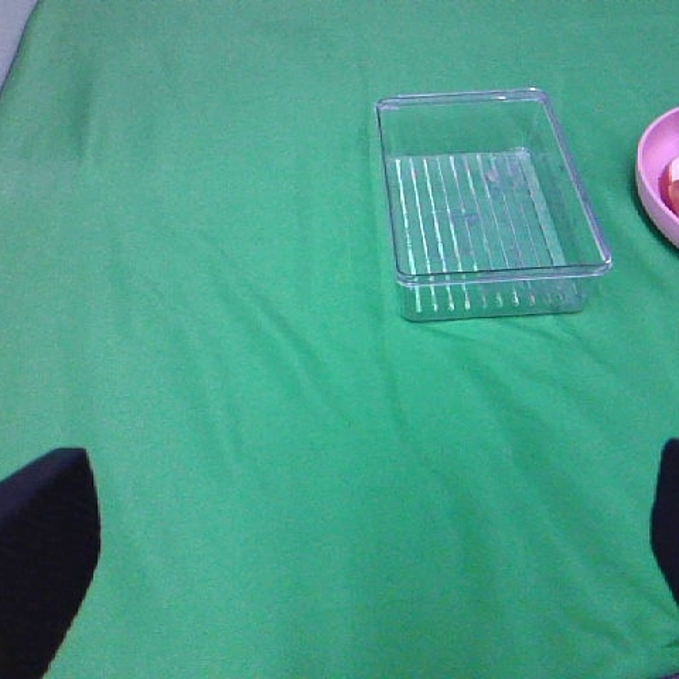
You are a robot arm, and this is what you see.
Q1. Quick check: width of the container?
A. 14 cm
B. 49 cm
C. 92 cm
D. 26 cm
A1. A

